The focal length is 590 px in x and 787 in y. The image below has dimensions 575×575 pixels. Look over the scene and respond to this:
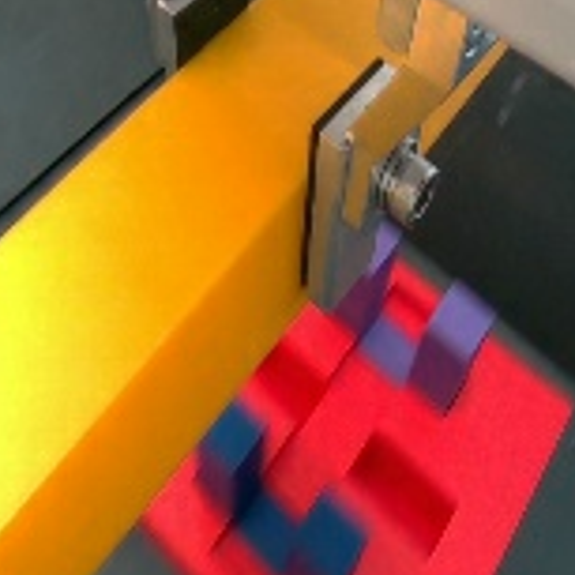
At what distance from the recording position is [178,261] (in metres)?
0.113

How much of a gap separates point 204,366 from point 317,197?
0.036 meters

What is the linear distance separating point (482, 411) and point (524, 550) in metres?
0.084

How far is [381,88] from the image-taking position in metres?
0.123

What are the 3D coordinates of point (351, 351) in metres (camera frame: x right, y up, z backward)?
(0.045, -0.035, -0.426)

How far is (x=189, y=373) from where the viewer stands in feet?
0.389

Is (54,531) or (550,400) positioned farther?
(550,400)

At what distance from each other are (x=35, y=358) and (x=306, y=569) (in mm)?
227

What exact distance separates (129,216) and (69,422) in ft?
0.117

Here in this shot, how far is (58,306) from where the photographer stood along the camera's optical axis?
4.22 inches

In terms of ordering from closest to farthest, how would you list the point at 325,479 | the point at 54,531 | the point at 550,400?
1. the point at 54,531
2. the point at 325,479
3. the point at 550,400

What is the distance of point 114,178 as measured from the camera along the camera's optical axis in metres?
0.122

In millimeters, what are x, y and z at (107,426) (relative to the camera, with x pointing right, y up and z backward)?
(-32, -19, -101)

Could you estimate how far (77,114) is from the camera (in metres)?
0.561

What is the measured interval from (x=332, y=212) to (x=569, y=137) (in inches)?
12.67

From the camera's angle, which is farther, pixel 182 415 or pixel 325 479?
pixel 325 479

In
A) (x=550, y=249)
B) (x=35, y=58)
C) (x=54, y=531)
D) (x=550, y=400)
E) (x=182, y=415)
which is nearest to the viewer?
(x=54, y=531)

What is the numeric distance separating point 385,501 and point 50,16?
442 mm

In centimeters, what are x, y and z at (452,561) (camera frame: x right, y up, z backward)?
(9.9, -12.4, -35.3)

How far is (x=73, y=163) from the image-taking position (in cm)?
55.7

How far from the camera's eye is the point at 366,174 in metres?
0.117

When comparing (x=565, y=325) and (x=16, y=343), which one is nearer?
(x=16, y=343)

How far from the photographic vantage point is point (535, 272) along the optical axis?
454 mm
